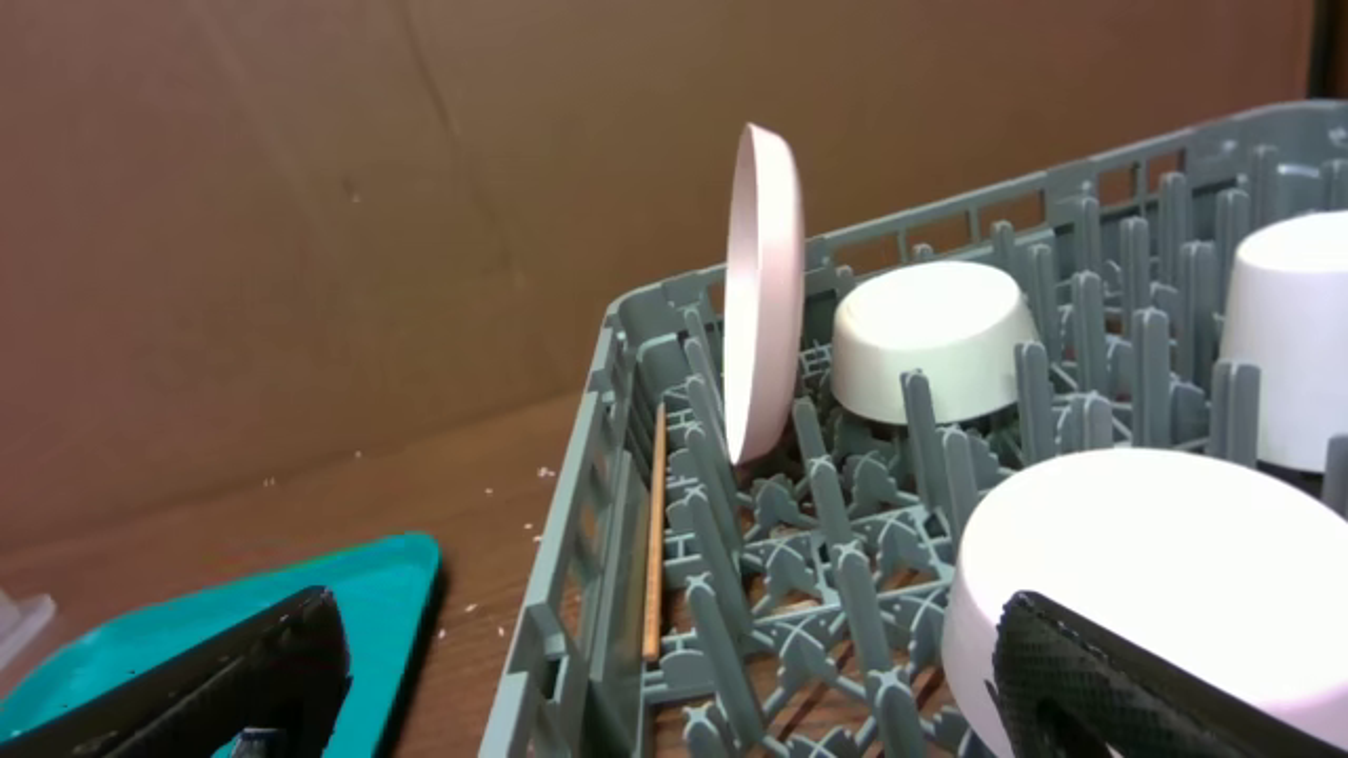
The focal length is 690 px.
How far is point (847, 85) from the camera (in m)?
0.54
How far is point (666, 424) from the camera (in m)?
0.51
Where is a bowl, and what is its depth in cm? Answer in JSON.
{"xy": [1285, 333], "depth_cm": 25.6}
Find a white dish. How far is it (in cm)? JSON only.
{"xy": [934, 318], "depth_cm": 35.3}
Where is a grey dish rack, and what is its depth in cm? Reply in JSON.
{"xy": [822, 519], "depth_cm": 28.0}
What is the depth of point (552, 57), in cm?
52.9
